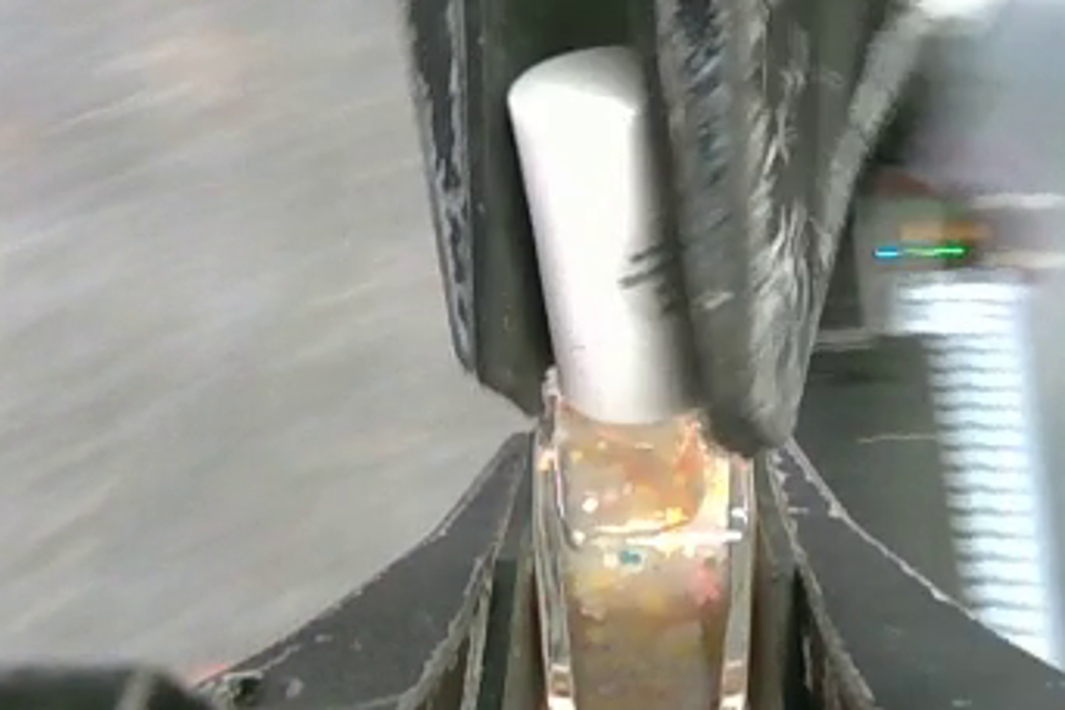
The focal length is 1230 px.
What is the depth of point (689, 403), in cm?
11.2
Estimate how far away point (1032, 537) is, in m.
0.52
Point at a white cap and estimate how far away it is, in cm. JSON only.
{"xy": [580, 116], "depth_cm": 9.4}
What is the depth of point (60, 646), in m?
0.45
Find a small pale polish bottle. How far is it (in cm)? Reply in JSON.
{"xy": [643, 506], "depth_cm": 11.0}
